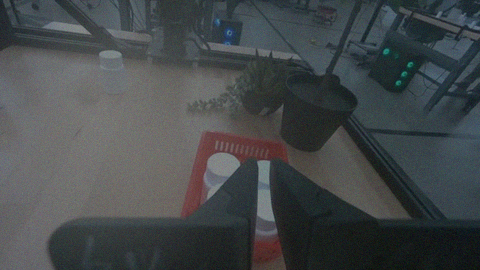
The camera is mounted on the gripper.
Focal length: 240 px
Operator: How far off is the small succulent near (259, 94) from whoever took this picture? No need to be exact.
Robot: Estimated at 436 mm.
